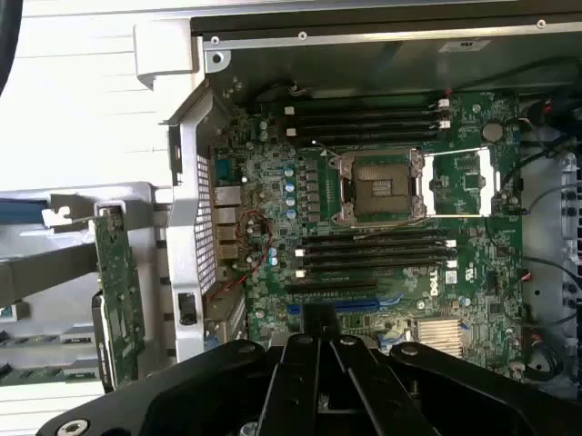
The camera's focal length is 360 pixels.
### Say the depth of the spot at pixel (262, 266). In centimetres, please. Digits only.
36

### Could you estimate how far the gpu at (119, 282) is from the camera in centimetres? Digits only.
32

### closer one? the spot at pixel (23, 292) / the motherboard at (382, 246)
spot at pixel (23, 292)

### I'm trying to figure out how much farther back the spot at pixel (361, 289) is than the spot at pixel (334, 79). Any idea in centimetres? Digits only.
5

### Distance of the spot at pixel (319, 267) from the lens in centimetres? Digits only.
36

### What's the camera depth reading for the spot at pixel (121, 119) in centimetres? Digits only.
37

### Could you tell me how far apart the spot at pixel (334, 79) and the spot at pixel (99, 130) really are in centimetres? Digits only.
25

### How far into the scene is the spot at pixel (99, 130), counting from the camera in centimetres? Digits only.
37

